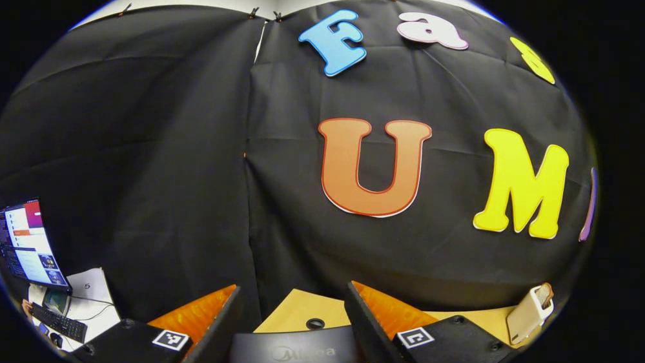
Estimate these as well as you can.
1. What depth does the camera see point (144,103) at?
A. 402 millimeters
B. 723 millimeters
A.
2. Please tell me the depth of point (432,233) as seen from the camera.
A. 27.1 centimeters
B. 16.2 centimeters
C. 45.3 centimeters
C.
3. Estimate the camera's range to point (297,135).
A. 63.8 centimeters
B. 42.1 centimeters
A.
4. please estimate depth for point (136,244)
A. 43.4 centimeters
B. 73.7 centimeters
A.
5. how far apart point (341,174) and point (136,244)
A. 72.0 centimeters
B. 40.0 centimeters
A.
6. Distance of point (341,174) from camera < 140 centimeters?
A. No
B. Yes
B.
